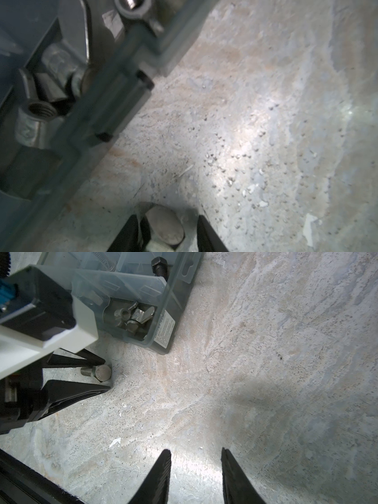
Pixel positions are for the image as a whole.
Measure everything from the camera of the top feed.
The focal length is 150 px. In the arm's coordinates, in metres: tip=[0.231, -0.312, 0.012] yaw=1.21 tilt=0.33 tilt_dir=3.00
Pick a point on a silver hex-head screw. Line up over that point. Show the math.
Silver hex-head screw: pixel (164, 227)
Where the gripper would land: (165, 222)
Gap right in the picture ~ 0.000 m
Gap up in the picture ~ 0.005 m, ignoring height (the point only appears below the landing spot because of the viewpoint)
Picture right, in the arm's axes = (cos(yaw), sin(yaw)) = (cos(1.21), sin(1.21)) = (0.353, 0.936)
Picture up, in the arm's axes = (-sin(yaw), cos(yaw)) = (-0.936, 0.353)
Move = gap right * picture right + gap up * picture up = 0.000 * (0.353, 0.936) + 0.005 * (-0.936, 0.353) = (-0.005, 0.002) m
Goal = tip + move = (0.231, -0.312) + (-0.005, 0.002) = (0.226, -0.310) m
Distance to move = sqrt((-0.005)**2 + 0.002**2) = 0.005 m
Lined up already (within 0.02 m)? 0.005 < 0.02, so yes
